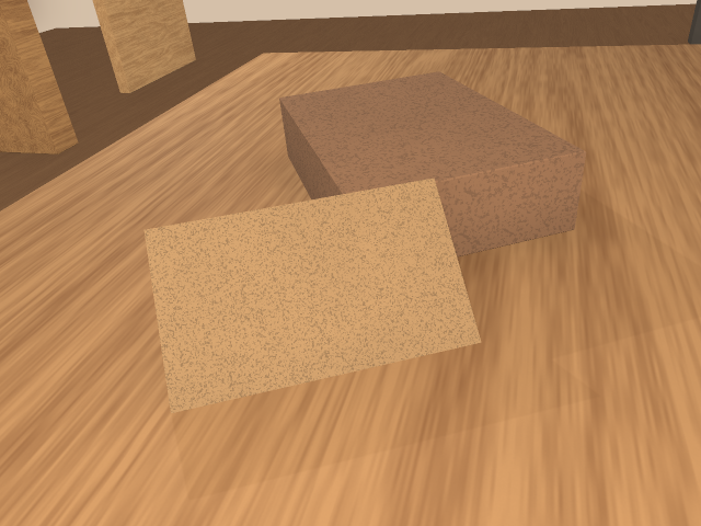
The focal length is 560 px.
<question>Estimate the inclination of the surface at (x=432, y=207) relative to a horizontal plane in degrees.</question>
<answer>43°</answer>
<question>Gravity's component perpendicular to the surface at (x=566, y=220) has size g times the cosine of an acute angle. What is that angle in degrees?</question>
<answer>90°</answer>
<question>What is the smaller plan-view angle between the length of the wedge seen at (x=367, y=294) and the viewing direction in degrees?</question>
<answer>80°</answer>
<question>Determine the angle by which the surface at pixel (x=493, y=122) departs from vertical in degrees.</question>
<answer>90°</answer>
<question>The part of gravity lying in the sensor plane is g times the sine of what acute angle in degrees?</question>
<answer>57°</answer>
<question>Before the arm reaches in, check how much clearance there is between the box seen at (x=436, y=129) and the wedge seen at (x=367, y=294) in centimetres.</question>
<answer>0.8 centimetres</answer>
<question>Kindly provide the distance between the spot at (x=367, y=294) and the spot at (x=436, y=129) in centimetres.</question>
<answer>16.2 centimetres</answer>
